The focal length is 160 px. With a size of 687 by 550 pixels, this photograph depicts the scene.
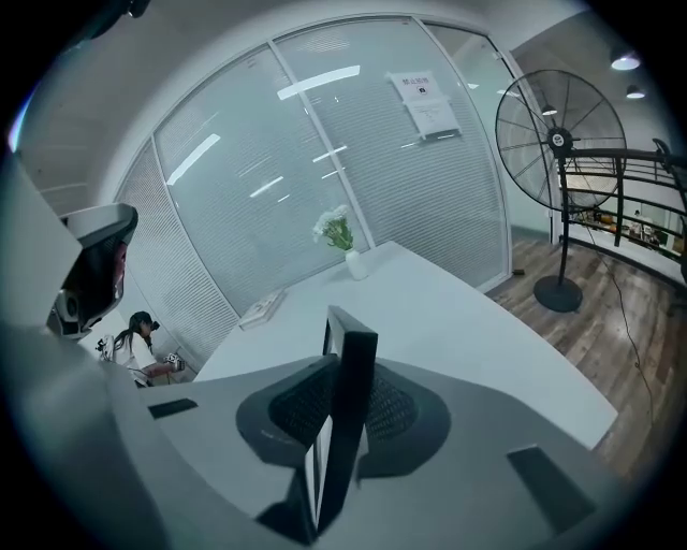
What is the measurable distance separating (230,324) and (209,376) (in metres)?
0.77

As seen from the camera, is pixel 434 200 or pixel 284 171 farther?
pixel 434 200

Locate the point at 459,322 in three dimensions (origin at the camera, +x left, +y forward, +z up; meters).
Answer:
(-0.216, 0.262, -0.088)

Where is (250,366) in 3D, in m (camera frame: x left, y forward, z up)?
(0.295, 0.424, -0.282)

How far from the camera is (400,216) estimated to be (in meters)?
0.90

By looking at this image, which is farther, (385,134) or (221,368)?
(385,134)

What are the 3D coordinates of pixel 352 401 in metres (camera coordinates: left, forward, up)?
(-0.005, 0.089, -0.081)

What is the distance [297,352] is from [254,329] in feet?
1.26

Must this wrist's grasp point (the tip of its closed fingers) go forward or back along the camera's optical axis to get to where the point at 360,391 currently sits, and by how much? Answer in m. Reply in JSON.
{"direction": "back", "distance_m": 0.018}

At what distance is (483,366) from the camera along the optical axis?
0.568ft

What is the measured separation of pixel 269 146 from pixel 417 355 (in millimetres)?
1118

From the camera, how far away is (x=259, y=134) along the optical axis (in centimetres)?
67.8

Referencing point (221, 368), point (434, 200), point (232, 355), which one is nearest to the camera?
point (221, 368)

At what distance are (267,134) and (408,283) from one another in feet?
3.44

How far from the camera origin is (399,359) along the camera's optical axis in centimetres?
26.1

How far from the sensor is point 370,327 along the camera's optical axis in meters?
0.37

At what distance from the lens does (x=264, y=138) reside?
69.0 cm

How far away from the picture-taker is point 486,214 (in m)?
0.91

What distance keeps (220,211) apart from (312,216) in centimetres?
59.4

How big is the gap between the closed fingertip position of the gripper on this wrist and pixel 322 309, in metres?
0.46

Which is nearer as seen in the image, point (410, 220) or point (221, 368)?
point (221, 368)

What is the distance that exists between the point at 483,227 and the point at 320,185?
116.3 cm

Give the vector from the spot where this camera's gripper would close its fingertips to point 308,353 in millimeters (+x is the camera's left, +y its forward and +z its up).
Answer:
(86, 274, -144)

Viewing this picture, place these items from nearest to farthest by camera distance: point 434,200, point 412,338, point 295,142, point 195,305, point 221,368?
point 412,338
point 221,368
point 295,142
point 434,200
point 195,305

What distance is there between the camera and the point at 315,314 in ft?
1.81

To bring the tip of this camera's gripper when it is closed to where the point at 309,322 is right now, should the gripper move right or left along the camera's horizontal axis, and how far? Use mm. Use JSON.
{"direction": "left", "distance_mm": 110}

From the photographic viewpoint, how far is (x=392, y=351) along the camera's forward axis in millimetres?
283
